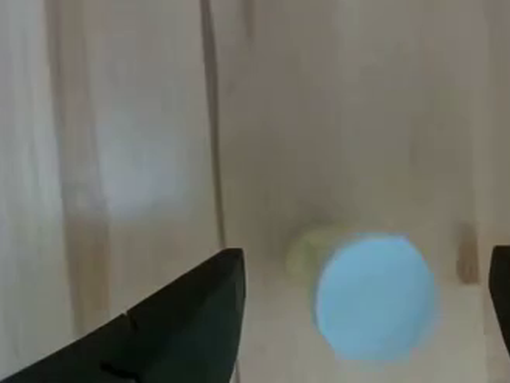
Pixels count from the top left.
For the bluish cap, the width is 1.0 inches.
